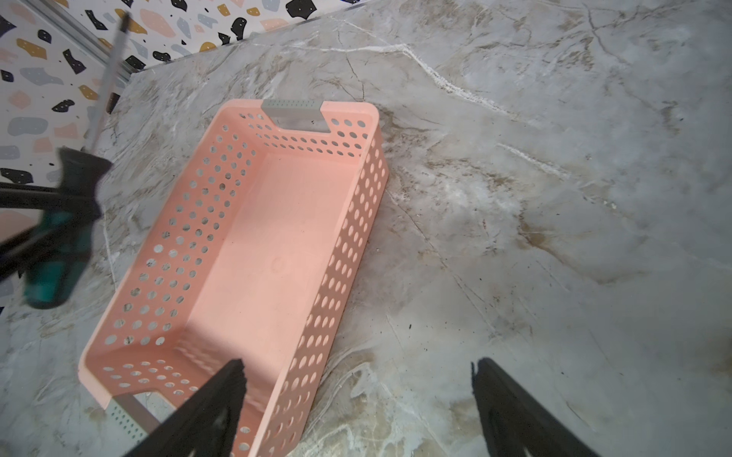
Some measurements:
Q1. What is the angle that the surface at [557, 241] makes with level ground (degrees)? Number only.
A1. 0

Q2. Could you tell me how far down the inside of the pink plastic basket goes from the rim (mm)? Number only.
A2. 79

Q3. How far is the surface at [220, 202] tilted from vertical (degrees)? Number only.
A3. 4

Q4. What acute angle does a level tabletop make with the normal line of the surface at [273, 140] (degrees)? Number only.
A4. 4

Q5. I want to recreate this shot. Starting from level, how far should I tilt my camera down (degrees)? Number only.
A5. 62

